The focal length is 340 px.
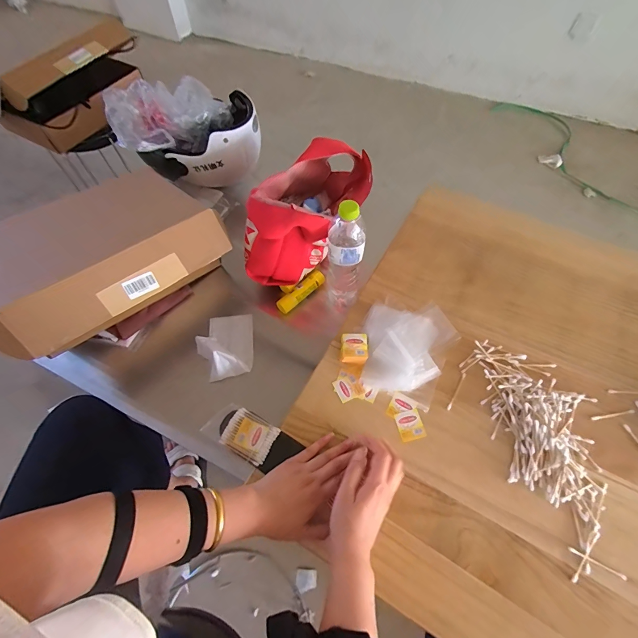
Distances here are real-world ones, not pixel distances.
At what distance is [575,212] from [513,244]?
1106 mm

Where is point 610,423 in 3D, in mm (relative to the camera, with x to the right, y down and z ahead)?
(445, 160, 517)

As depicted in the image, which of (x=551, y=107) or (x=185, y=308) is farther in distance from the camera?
(x=551, y=107)

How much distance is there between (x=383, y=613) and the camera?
2.278ft

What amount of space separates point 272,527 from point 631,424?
1.810 feet

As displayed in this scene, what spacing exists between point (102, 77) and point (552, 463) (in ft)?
4.187

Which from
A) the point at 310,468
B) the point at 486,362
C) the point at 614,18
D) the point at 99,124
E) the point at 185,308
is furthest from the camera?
the point at 614,18

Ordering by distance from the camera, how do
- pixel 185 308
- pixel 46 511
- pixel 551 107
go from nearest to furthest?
pixel 46 511
pixel 185 308
pixel 551 107

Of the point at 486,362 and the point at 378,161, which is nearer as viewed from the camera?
the point at 486,362

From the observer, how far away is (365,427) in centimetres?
52.3

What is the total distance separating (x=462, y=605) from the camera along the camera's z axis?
412mm

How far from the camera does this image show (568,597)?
418 mm

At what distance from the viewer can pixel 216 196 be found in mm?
874

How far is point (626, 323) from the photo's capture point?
0.610 metres

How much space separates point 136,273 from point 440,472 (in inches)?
22.22

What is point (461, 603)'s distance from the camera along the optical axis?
0.412 m

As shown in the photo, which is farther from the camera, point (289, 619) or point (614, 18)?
point (614, 18)

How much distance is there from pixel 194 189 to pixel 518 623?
3.268ft

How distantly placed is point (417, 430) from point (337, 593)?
9.44 inches

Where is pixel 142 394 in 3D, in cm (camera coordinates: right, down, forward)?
(-34.3, 14.7, 66.0)

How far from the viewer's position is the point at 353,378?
1.843 ft

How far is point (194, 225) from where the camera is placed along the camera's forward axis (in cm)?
58.8

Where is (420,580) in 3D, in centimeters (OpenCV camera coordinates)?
(12.7, 32.8, 42.4)
